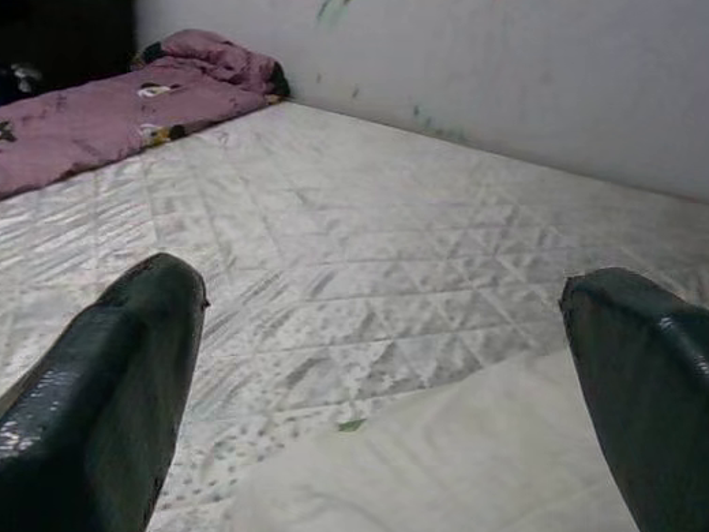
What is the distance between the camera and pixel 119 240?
872mm

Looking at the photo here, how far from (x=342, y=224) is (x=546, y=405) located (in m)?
0.60

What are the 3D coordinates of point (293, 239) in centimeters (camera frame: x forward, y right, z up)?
(93.1, -10.2, 4.4)

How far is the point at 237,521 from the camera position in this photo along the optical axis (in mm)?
430

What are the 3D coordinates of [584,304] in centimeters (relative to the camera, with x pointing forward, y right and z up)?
(9.7, 3.9, -0.7)

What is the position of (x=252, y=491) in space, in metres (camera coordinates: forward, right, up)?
(0.436, -0.079, -0.176)

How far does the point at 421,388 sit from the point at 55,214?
0.68m

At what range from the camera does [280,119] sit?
145.9cm

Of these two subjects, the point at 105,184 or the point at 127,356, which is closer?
the point at 127,356

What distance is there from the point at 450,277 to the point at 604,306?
805mm

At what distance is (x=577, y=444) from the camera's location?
16.45 inches

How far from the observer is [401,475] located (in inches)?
15.67

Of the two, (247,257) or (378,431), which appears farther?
(247,257)

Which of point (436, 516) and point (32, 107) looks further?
point (32, 107)

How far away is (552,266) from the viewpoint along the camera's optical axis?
954mm

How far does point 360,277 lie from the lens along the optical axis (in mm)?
855

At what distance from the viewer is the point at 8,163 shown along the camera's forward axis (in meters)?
1.02

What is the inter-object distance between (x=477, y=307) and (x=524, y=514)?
473 mm

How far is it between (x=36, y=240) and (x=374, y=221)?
55.3 centimetres

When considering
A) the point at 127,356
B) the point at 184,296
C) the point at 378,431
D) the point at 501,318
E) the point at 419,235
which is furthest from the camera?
the point at 419,235

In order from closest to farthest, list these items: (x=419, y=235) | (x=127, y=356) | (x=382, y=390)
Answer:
(x=127, y=356)
(x=382, y=390)
(x=419, y=235)

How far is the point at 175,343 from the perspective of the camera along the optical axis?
0.08 metres

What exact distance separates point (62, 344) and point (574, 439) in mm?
423
